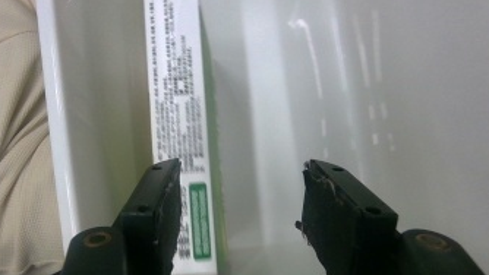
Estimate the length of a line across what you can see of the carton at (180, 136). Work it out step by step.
True size ~ 2.7 cm
Edges: (151, 139), (208, 135)
Size in pixels = sqrt((208 - 151)**2 + (139 - 135)**2) = 57 px
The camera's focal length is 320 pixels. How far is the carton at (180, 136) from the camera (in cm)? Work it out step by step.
Distance = focal length * true size / size in pixels = 320 * 2.7 / 57 = 15.2 cm
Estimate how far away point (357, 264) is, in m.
0.07
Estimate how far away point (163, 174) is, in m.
0.10
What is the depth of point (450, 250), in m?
0.07
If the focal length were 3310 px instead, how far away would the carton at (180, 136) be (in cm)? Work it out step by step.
Distance = focal length * true size / size in pixels = 3310 * 2.7 / 57 = 156.8 cm
